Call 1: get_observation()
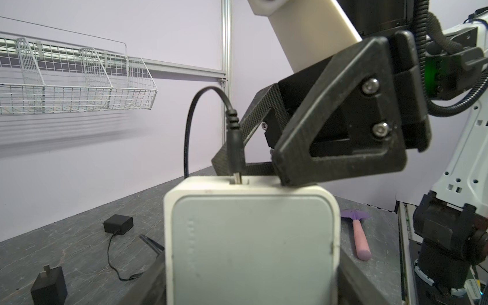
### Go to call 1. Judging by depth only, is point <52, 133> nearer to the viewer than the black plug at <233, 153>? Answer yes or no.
No

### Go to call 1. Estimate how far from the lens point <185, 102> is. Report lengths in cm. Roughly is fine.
79 centimeters

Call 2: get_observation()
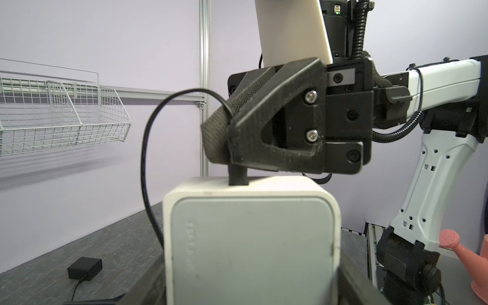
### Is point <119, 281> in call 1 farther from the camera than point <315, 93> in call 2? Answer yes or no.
Yes

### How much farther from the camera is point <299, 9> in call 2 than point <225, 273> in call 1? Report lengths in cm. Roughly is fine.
4 centimeters

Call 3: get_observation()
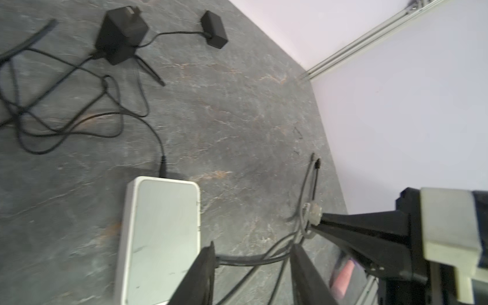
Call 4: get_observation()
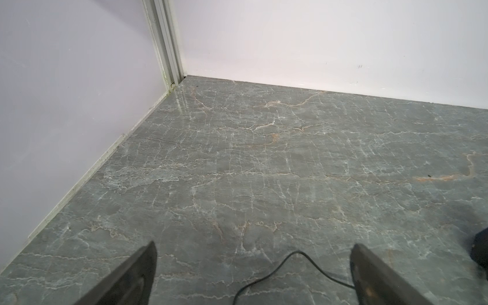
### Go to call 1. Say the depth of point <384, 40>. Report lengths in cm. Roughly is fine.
9 centimeters

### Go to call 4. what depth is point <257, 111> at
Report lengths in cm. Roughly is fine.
35 centimeters

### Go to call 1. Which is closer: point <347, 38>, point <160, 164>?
Point <347, 38>

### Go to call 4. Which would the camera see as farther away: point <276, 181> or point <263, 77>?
Point <263, 77>

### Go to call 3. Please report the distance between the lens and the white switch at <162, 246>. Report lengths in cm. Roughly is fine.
19 centimeters

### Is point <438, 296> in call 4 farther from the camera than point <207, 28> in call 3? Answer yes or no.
No

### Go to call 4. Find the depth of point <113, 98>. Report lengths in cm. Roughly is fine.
33 centimeters

